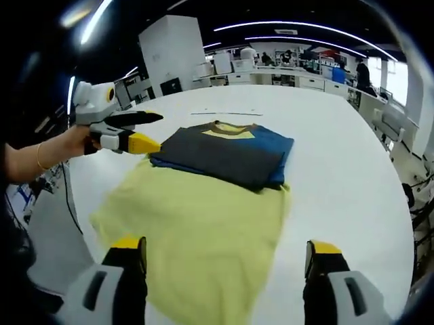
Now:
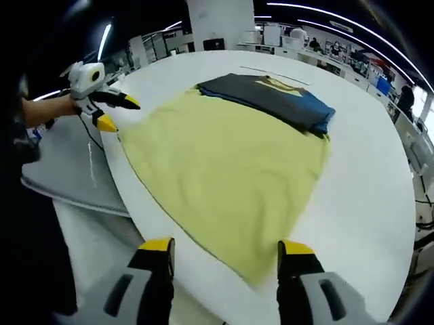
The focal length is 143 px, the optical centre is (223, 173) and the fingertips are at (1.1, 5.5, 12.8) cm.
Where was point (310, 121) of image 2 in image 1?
[264, 173]
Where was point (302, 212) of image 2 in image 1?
[262, 289]
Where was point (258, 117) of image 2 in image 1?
[208, 185]
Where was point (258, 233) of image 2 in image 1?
[221, 318]
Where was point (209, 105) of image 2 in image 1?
[160, 181]
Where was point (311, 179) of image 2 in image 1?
[268, 250]
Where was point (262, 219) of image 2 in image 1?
[222, 307]
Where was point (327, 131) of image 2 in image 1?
[284, 180]
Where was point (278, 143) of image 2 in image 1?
[229, 218]
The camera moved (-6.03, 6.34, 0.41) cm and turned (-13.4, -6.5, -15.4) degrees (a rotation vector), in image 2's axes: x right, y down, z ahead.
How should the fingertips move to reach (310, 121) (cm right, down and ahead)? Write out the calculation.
In image 1: (264, 173)
Lens distortion: too large to triangulate
Depth ≈ 21.1 cm
Right of the camera ≈ 15.7 cm
Down from the camera ≈ -9.4 cm
From the fingertips = (right, down, depth) - fingertips = (15.7, -9.4, 21.1) - (1.1, 5.5, 12.8) = (14.6, -14.9, 8.3) cm
Between the fingers? no
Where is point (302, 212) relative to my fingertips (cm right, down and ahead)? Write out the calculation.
In image 1: (262, 289)
Lens distortion: too large to triangulate
Depth ≈ 13.7 cm
Right of the camera ≈ 8.6 cm
Down from the camera ≈ 4.3 cm
From the fingertips = (right, down, depth) - fingertips = (8.6, 4.3, 13.7) - (1.1, 5.5, 12.8) = (7.5, -1.2, 0.9) cm
Between the fingers? no
